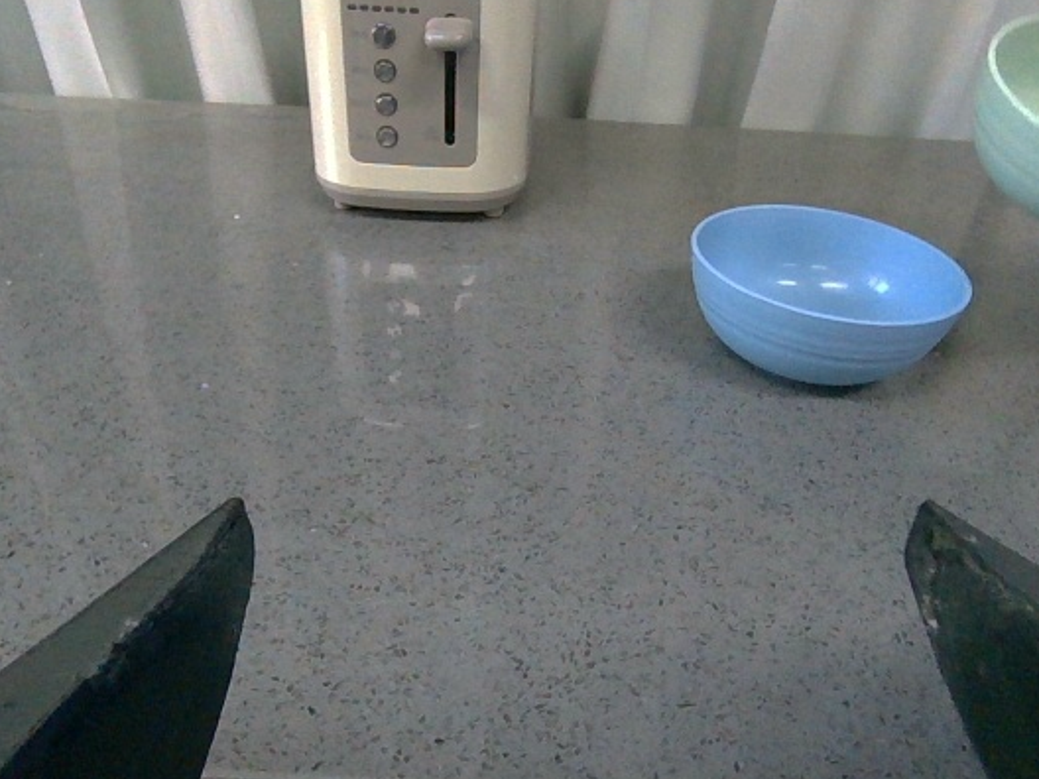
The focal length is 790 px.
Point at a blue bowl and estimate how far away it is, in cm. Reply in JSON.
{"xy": [829, 298], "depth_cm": 44.5}
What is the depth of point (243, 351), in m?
0.407
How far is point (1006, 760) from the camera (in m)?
0.084
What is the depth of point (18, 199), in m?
0.575
